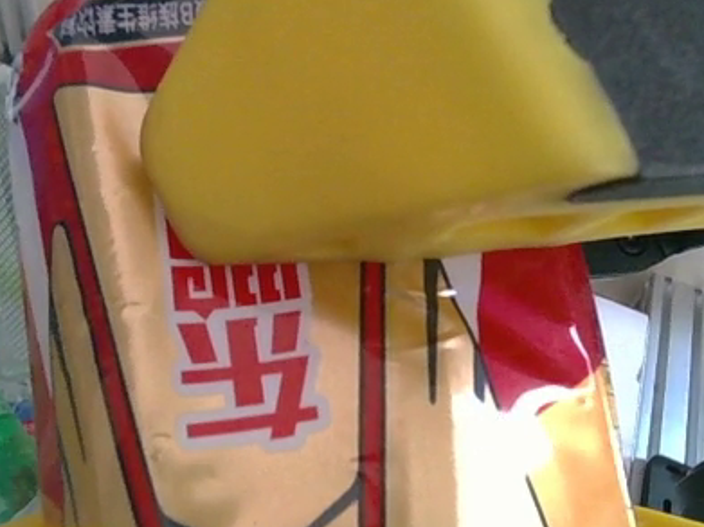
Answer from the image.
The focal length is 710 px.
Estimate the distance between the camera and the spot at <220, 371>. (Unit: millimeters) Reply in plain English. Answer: Seen from the camera, the spot at <220, 371> lies at a depth of 60 millimeters.
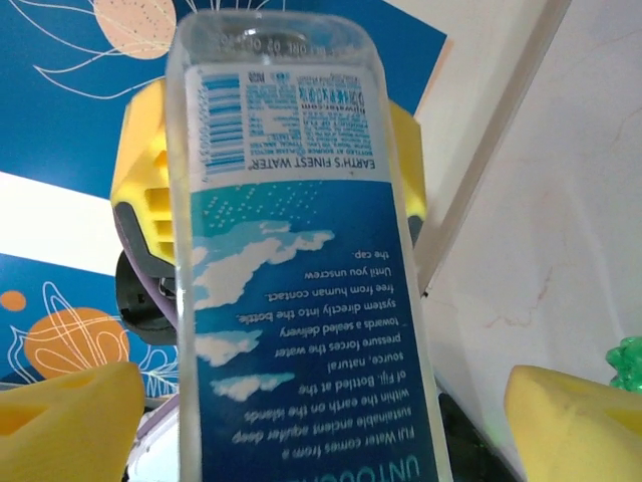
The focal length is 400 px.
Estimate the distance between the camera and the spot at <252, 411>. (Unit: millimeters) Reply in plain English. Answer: Seen from the camera, the spot at <252, 411> lies at a depth of 67 millimeters.
